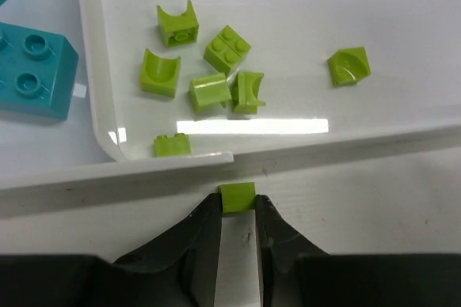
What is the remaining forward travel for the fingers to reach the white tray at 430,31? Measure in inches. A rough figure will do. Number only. 4
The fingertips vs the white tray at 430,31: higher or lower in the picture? Lower.
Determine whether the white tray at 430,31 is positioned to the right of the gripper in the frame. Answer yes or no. Yes.
